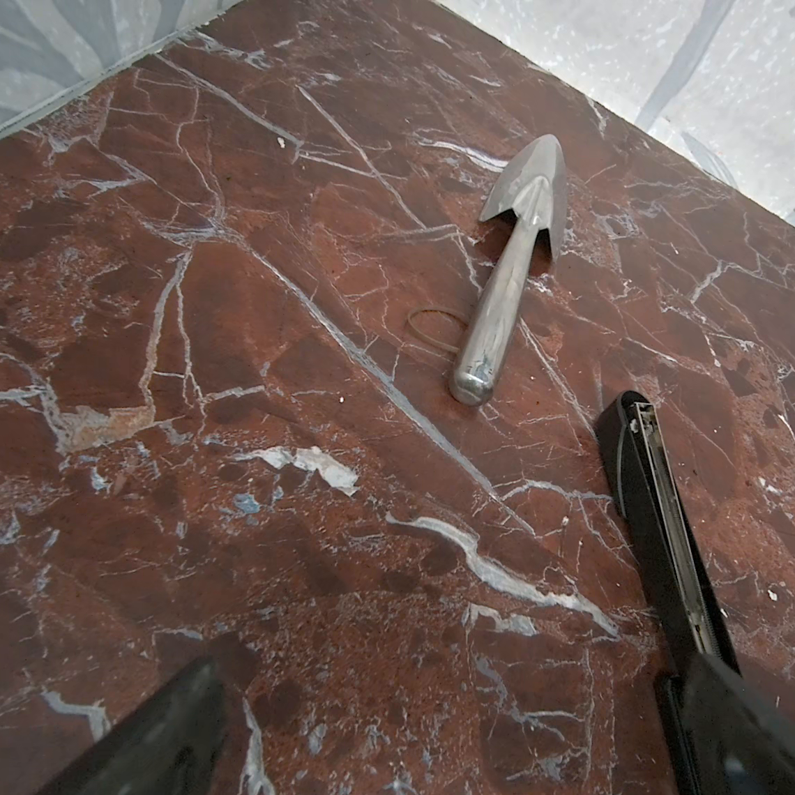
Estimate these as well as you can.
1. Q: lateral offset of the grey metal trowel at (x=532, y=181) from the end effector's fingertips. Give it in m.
right 0.062
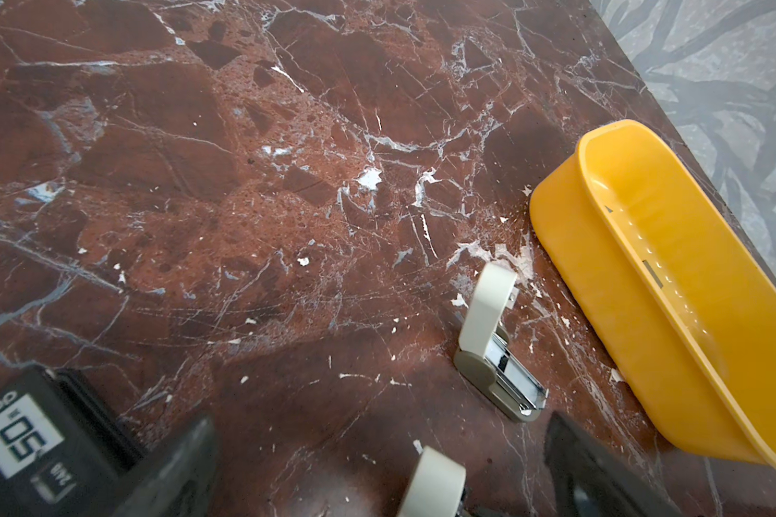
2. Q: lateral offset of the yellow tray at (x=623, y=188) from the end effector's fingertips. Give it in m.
right 0.251
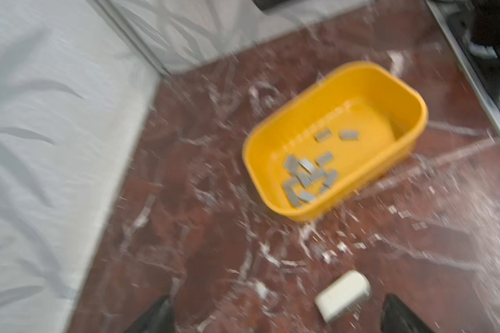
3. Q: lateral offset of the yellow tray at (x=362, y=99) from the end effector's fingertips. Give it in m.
right 0.150
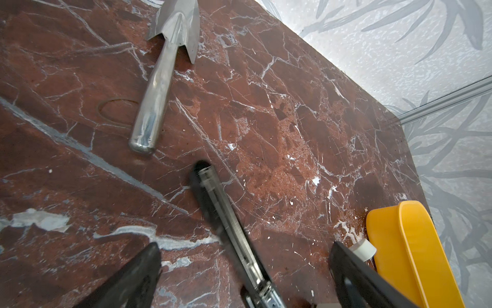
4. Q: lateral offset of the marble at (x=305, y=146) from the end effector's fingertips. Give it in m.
right 0.117
